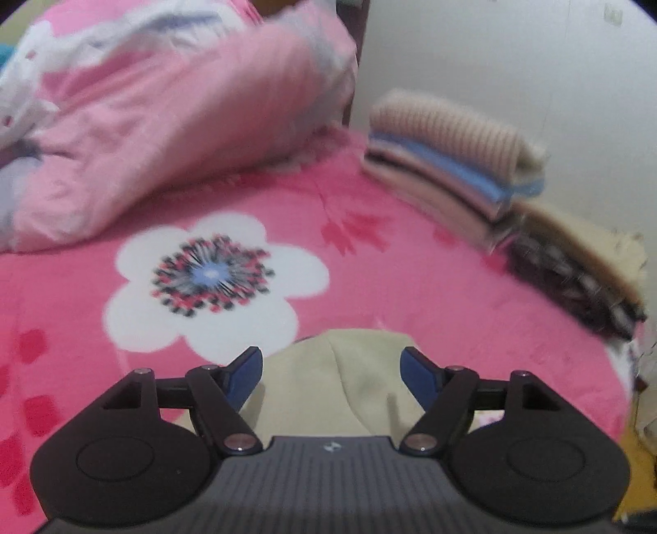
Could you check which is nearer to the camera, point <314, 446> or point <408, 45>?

The nearer one is point <314, 446>.

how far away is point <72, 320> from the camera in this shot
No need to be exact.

23 centimeters from the camera.

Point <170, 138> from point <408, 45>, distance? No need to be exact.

Roughly 159 centimeters in a straight line.

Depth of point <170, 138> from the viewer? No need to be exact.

30 centimeters, roughly.

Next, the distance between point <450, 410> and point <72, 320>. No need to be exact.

Somewhere around 33 centimeters.

